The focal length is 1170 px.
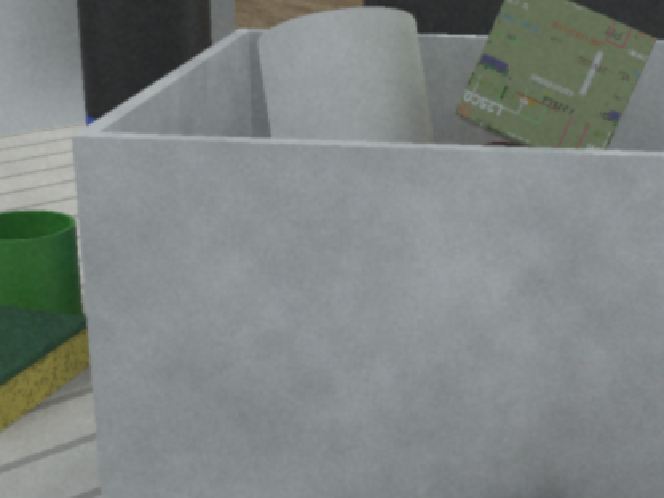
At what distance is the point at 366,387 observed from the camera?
0.48 metres

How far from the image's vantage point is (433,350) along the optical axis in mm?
474

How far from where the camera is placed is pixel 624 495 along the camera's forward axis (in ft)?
1.58

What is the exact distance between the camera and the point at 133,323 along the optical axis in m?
0.49

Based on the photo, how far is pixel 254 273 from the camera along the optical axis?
18.66 inches

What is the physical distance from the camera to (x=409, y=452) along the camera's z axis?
49.0cm

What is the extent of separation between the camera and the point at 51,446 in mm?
688
